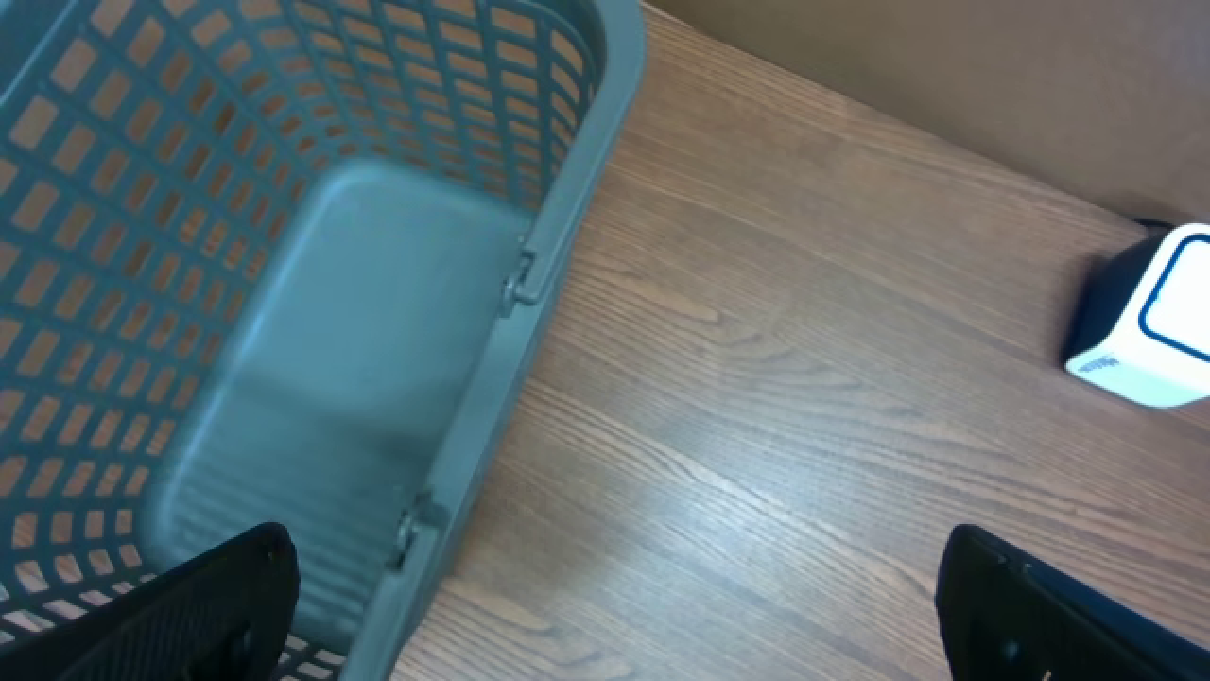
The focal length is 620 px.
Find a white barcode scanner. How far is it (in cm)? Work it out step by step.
Position in the image: (1140, 331)
Edges: (1138, 244), (1138, 401)
Size in the image = 401 - 244 = 157 px
Actual size: about 12.9 cm
Depth = focal length * actual size / size in the image = 620 * 12.9 / 157 = 50.9 cm
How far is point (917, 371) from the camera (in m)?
0.52
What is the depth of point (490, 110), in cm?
38.5
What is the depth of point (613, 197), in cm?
55.8
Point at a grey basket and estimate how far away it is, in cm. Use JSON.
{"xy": [299, 171], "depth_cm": 50.2}
